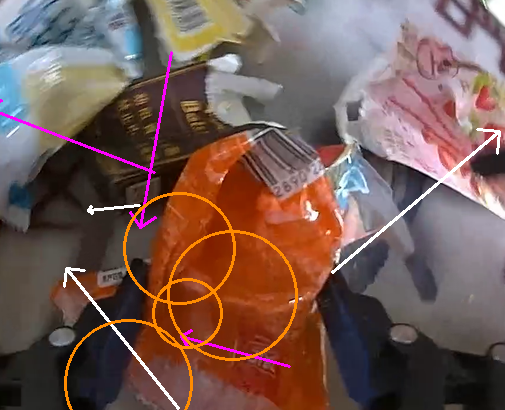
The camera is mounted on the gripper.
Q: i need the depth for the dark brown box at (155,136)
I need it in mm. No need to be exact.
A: 136 mm.
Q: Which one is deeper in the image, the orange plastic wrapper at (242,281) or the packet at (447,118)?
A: The packet.
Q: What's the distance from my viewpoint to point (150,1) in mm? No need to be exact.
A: 143 mm.
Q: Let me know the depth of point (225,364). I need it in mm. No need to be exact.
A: 108 mm.
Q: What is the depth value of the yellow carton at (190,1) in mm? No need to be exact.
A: 146 mm.
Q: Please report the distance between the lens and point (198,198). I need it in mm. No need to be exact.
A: 104 mm.
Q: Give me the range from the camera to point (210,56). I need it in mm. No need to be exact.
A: 149 mm.
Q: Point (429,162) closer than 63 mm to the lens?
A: No.
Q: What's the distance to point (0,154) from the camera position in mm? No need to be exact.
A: 90 mm.
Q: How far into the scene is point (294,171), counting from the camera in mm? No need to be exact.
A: 106 mm.
